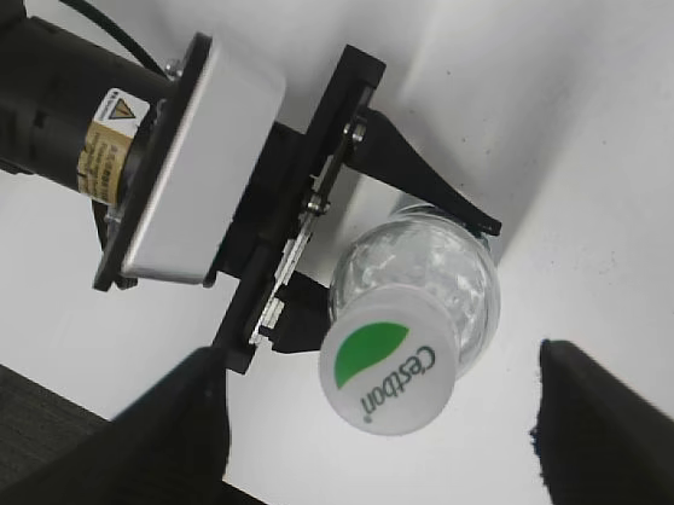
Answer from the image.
**Do you know how wide the white cap at (390, 353) is? (Unit: m) Use a full sentence.**
In reality, the white cap at (390, 353) is 0.030 meters wide.

**how far away is the white cap at (390, 353) from the camera in this shot
(Unit: m) Use a full sentence.**
In this image, the depth of the white cap at (390, 353) is roughly 0.127 meters.

